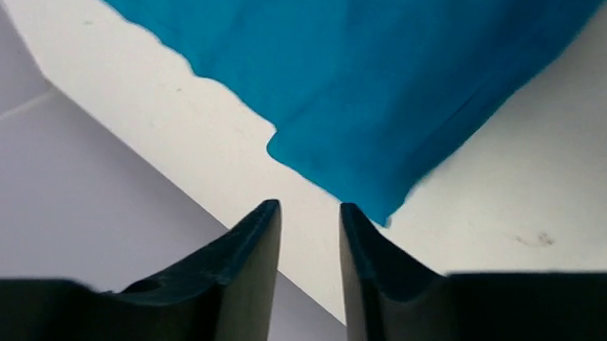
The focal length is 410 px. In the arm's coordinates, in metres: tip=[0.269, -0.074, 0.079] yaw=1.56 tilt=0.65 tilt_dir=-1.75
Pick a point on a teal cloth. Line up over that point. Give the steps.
Teal cloth: pixel (375, 27)
Going straight down, the gripper lands at: (399, 117)
Gap right in the image ≈ -0.015 m
Gap up in the image ≈ 0.040 m
Image right, in the arm's axes = (cos(yaw), sin(yaw)) = (cos(1.56), sin(1.56)) = (0.011, 1.000)
Image up, in the arm's axes = (-sin(yaw), cos(yaw)) = (-1.000, 0.011)
Move = gap right · image right + gap up · image up = -0.015 · (0.011, 1.000) + 0.040 · (-1.000, 0.011) = (-0.040, -0.015) m
Target = tip + move = (0.269, -0.074) + (-0.040, -0.015) = (0.229, -0.089) m
Length of the move = √((-0.040)² + (-0.015)²) = 0.043 m
Lined up to begin with (within 0.02 m)? 0.043 ≥ 0.02, so no
